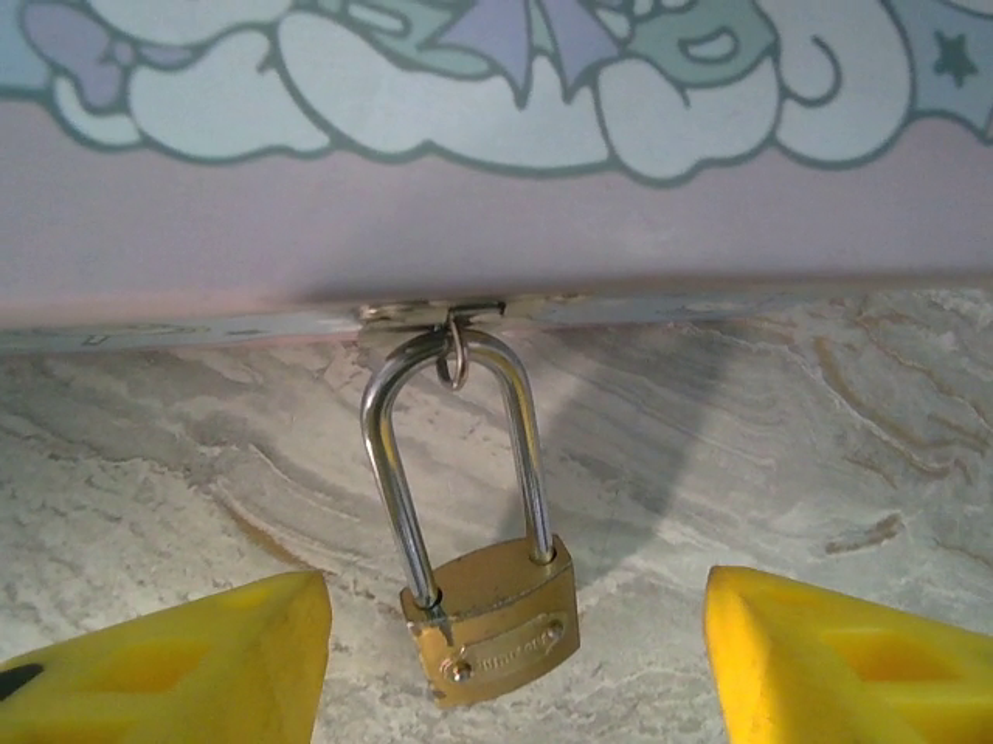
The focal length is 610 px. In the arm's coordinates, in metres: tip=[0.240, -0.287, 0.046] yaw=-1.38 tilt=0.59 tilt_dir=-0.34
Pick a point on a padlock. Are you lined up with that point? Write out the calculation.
Padlock: at (491, 606)
Going straight down, the gripper lands at: (495, 585)
Offset right in the image ≈ -0.001 m
Offset up in the image ≈ -0.003 m
Image right, in the arm's axes = (cos(yaw), sin(yaw)) = (cos(-1.38), sin(-1.38)) = (0.190, -0.982)
Image up, in the arm's axes = (-sin(yaw), cos(yaw)) = (0.982, 0.190)
Move = offset right · image right + offset up · image up = -0.001 · (0.190, -0.982) + (-0.003) · (0.982, 0.190) = (-0.003, 0.000) m
New position = tip + move = (0.240, -0.287) + (-0.003, 0.000) = (0.237, -0.287) m
Distance to move = √((-0.003)² + 0.000²) = 0.003 m
Lined up (within 0.02 m)? 0.003 < 0.02, so yes
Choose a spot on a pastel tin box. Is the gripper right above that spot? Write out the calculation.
Pastel tin box: at (497, 186)
Going straight down, the gripper lands at: (495, 585)
Offset right in the image ≈ -0.015 m
Offset up in the image ≈ 0.048 m
Image right, in the arm's axes = (cos(yaw), sin(yaw)) = (cos(-1.38), sin(-1.38)) = (0.190, -0.982)
Image up, in the arm's axes = (-sin(yaw), cos(yaw)) = (0.982, 0.190)
Move = offset right · image right + offset up · image up = -0.015 · (0.190, -0.982) + 0.048 · (0.982, 0.190) = (0.044, 0.024) m
New position = tip + move = (0.240, -0.287) + (0.044, 0.024) = (0.284, -0.263) m
Distance to move = √(0.044² + 0.024²) = 0.050 m
Lined up (within 0.02 m)? 0.050 ≥ 0.02, so no
